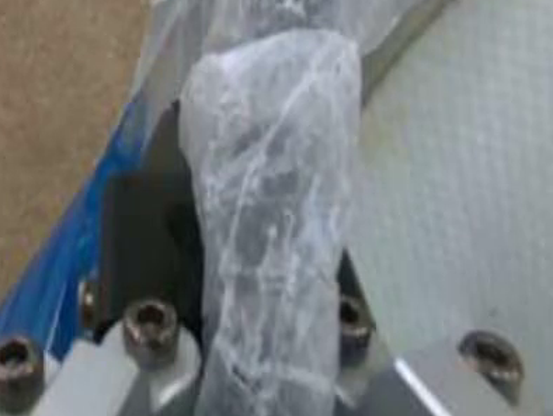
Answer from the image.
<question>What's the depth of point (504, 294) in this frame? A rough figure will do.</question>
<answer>It's about 16 cm away.</answer>
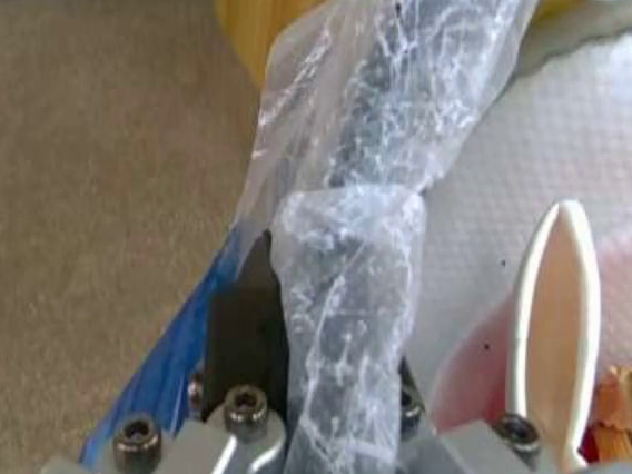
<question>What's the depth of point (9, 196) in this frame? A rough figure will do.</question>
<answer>It's about 54 cm away.</answer>
